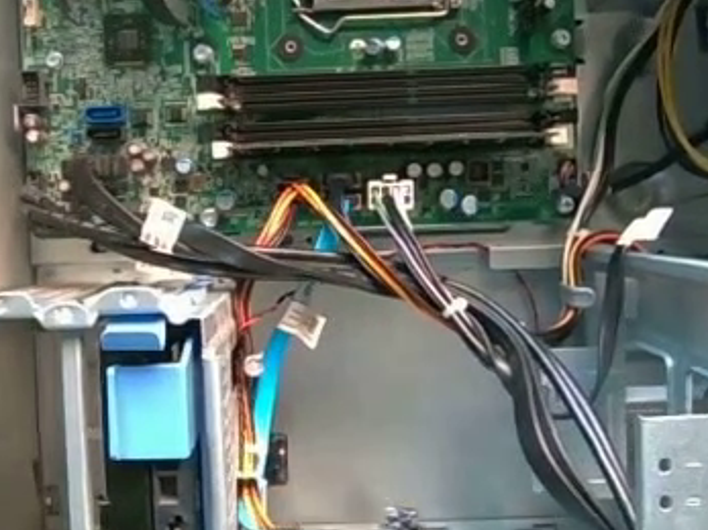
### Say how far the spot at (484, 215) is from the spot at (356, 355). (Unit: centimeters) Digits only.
8.9

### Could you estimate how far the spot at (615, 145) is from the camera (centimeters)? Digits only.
37.0

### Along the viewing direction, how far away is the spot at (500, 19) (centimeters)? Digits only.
35.7

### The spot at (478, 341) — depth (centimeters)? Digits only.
30.6

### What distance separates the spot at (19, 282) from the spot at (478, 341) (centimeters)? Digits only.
20.0

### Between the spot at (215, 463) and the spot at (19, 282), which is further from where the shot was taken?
spot at (19, 282)

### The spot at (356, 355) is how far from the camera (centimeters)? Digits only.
38.4

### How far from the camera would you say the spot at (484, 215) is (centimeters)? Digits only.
36.3

